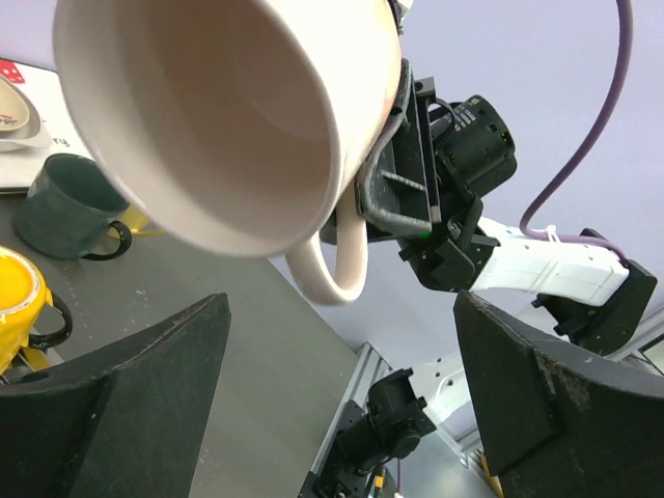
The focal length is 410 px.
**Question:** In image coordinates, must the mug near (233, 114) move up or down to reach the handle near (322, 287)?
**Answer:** Down.

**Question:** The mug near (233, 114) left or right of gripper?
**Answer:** Left.

